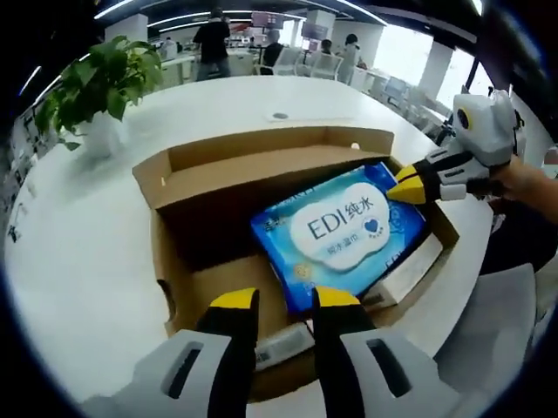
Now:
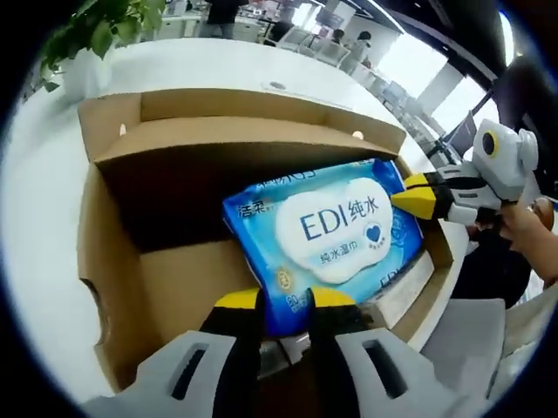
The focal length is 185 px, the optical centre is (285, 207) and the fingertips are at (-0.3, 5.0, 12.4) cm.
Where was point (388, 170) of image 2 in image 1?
[378, 171]
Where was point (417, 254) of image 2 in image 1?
[421, 237]
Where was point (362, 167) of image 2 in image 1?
[353, 175]
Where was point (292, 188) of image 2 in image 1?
[299, 203]
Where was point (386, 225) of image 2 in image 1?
[383, 217]
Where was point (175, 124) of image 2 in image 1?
[203, 172]
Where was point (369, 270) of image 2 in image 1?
[372, 256]
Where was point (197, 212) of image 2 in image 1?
[234, 233]
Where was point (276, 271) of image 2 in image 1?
[293, 266]
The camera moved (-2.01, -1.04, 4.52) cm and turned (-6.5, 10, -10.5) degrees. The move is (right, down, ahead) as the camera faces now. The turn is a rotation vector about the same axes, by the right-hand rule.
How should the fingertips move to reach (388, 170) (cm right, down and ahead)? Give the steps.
Match in image 1: (378, 171)
Lens distortion: significant, but it mostly cancels in the depth
With the camera's turn undone = (378, 171) rotated by (6.5, -10, 10.5) degrees = (349, 166)
Shift in x = 349 - 388 = -39 px
Pixels from centre = 349 - 285 = 64 px
Depth = (focal length * move right - pixels from centre * move ahead) / shift = (185 * (-2.01) - 64 * 4.52) / (-39) = (-371.85 - 289.28) / (-39) = -661.13 / (-39) = 17.0 cm
Right of the camera ~ 10.8 cm
Down from the camera ~ -3.9 cm
Offset = (right, down, depth) - fingertips = (10.8, -3.9, 17.0) - (-0.3, 5.0, 12.4) = (11.1, -8.9, 4.6) cm
Would closing now pinch that exact spot? no
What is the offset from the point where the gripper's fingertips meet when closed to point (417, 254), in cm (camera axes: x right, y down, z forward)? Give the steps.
Match in image 1: (421, 237)
Lens distortion: significant, but it mostly cancels in the depth
With the camera's turn undone = (421, 237) rotated by (6.5, -10, 10.5) degrees = (370, 233)
Shift in x = 370 - 417 = -47 px
Pixels from centre = 370 - 285 = 85 px
Depth = (focal length * move right - pixels from centre * move ahead) / shift = (185 * (-2.01) - 85 * 4.52) / (-47) = (-371.85 - 384.2) / (-47) = -756.05 / (-47) = 16.1 cm
Right of the camera ~ 14.5 cm
Down from the camera ~ 5.2 cm
Offset = (right, down, depth) - fingertips = (14.5, 5.2, 16.1) - (-0.3, 5.0, 12.4) = (14.8, 0.2, 3.7) cm
Would closing now pinch that exact spot? no
